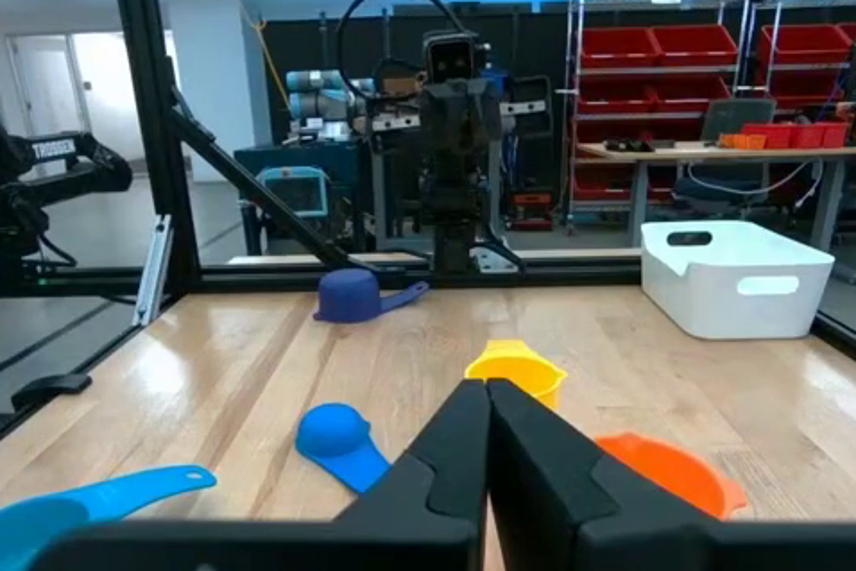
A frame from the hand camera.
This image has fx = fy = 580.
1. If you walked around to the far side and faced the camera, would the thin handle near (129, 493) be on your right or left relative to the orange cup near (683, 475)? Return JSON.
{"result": "right"}
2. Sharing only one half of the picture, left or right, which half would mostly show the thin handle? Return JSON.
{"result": "left"}
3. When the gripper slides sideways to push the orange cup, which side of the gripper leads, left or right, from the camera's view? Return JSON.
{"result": "right"}
